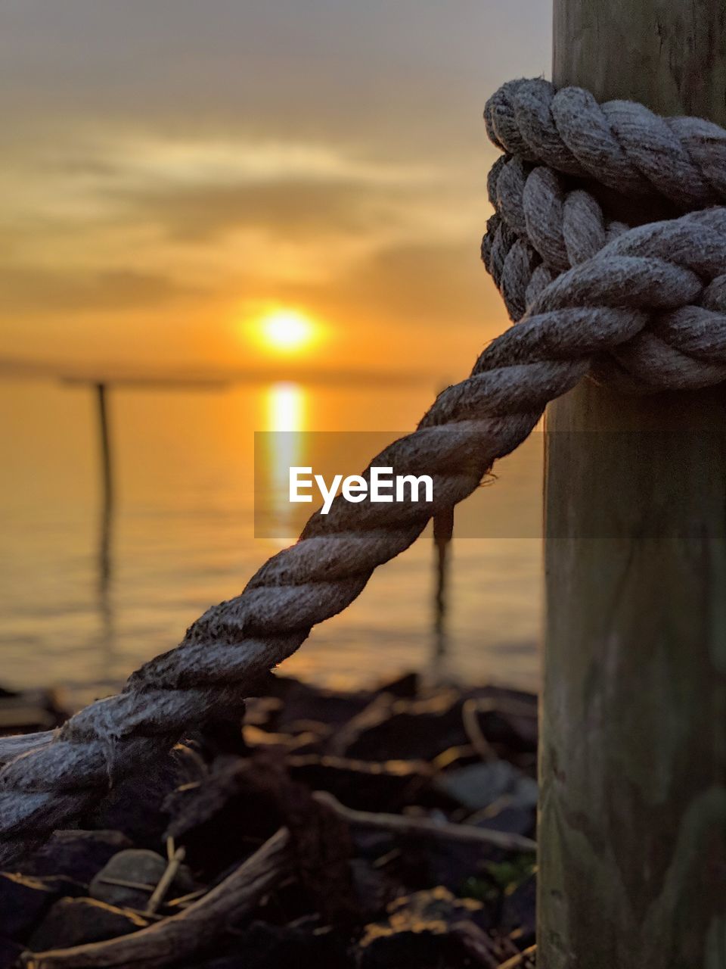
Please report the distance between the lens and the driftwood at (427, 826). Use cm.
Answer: 328.2 cm.
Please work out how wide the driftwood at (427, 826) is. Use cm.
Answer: 4.0 cm.
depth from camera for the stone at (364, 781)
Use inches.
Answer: 136.5 in.
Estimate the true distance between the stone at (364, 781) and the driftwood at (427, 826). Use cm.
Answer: 24.2 cm.
